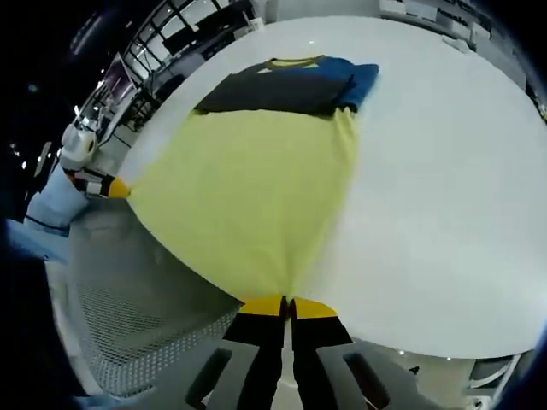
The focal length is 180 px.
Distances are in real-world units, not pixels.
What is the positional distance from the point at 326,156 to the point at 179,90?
66.6 centimetres

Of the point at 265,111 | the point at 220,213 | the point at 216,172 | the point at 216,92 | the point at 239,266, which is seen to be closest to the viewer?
the point at 239,266

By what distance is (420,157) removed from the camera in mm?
150

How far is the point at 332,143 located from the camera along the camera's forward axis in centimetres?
18.2

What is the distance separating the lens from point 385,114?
180 mm

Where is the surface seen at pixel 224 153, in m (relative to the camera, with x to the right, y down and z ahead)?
(-0.080, -0.081, 0.220)

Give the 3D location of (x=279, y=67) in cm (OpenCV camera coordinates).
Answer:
(-1.2, -31.1, 28.7)

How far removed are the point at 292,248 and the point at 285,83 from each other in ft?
0.89

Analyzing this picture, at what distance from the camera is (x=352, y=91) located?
192mm

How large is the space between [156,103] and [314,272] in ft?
3.51

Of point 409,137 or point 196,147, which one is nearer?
point 409,137

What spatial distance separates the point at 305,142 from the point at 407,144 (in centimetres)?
12.0

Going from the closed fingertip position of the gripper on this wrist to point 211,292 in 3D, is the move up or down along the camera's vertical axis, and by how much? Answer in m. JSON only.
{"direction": "down", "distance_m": 0.023}

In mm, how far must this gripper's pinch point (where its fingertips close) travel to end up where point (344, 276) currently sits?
42

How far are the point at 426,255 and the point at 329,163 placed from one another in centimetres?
13.1

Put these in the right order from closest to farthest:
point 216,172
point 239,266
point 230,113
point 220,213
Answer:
point 239,266 → point 220,213 → point 216,172 → point 230,113

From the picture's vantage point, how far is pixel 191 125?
29.3cm

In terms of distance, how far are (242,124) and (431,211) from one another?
0.26m

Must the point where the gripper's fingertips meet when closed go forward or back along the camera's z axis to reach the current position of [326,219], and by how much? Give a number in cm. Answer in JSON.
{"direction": "forward", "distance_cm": 2.8}

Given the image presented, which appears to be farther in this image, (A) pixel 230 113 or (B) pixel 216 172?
(A) pixel 230 113

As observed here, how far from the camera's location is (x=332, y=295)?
5.49 inches

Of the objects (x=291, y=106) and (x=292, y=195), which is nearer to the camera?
(x=292, y=195)

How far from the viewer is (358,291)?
134mm

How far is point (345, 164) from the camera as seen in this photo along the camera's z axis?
170mm

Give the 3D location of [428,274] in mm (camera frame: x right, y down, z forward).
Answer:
(127, 53, 116)

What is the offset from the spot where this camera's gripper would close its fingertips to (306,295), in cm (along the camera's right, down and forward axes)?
(0.8, 1.6, 1.9)

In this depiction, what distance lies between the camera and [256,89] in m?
0.27
